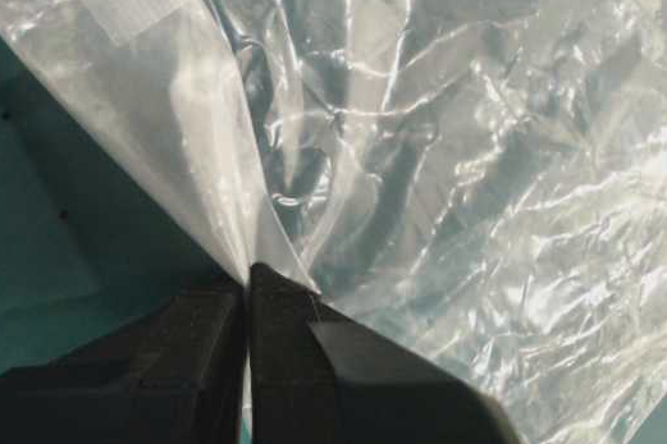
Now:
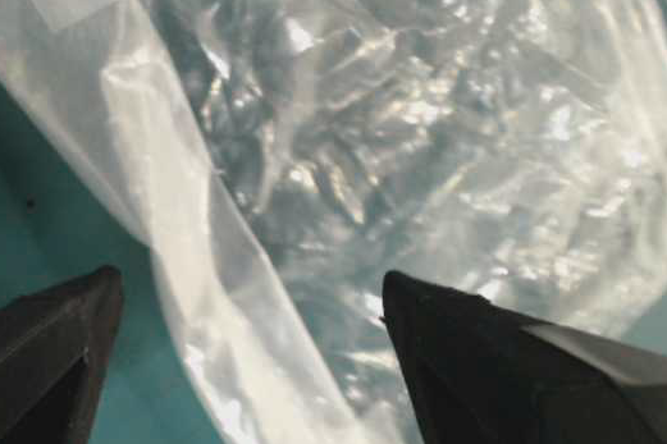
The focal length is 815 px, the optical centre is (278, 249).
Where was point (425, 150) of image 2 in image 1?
[499, 160]
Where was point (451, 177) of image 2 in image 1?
[527, 189]
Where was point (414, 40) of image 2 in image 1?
[486, 34]
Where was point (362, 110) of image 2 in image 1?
[433, 115]
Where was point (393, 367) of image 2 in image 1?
hidden
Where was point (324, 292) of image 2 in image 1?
[389, 319]
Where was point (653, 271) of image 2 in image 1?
out of view
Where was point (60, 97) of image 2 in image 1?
[101, 104]
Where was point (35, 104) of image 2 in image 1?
[72, 111]
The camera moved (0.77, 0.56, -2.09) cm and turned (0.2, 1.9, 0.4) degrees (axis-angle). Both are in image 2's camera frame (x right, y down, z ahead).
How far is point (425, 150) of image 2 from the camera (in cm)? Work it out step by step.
In image 1: (499, 160)
Lens distortion: small
With the camera's turn undone = (499, 160) rotated by (-0.2, -1.9, -0.4) degrees = (470, 162)
Parallax in x = 470 - 425 = 45 px
Pixels from centre = 470 - 278 = 192 px
Depth = (focal length * move right - pixels from centre * move ahead) / parallax = (815 * 0.77 - 192 * (-2.09)) / 45 = (627.55 - (-401.28)) / 45 = 1028.83 / 45 = 22.9 cm
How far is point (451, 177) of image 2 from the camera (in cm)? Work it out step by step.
In image 1: (527, 189)
Lens distortion: small
With the camera's turn undone = (527, 189) rotated by (-0.2, -1.9, -0.4) degrees = (497, 191)
Parallax in x = 497 - 451 = 46 px
Pixels from centre = 497 - 278 = 219 px
Depth = (focal length * move right - pixels from centre * move ahead) / parallax = (815 * 0.77 - 219 * (-2.09)) / 46 = (627.55 - (-457.71)) / 46 = 1085.26 / 46 = 23.6 cm
